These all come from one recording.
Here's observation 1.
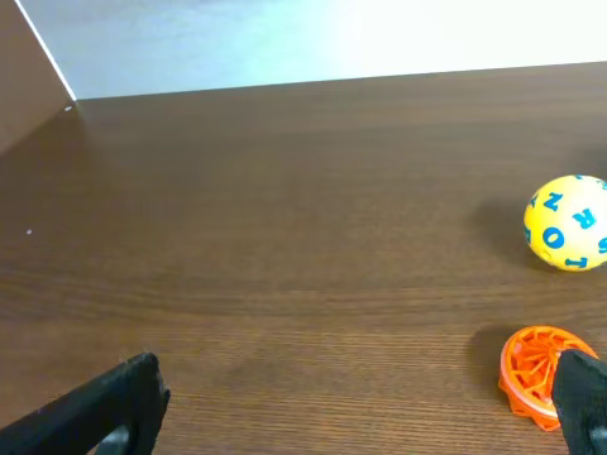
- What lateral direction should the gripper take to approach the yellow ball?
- right
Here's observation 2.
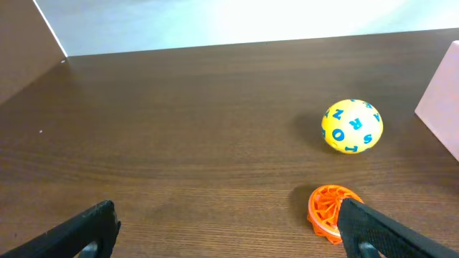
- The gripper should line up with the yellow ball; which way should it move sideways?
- right
